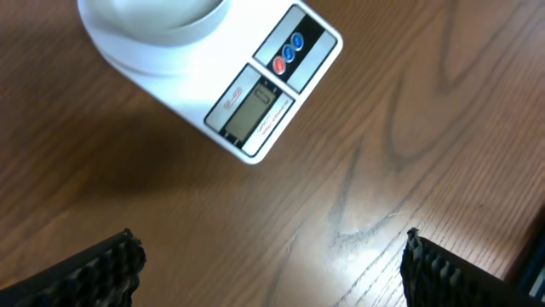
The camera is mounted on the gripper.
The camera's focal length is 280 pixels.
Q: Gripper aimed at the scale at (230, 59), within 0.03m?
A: no
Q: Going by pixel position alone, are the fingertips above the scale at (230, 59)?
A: no
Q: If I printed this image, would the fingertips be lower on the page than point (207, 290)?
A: no
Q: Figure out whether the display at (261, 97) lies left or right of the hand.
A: left
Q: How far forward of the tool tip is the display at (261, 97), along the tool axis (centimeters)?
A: 17.6
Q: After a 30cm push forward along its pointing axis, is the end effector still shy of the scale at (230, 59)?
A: no
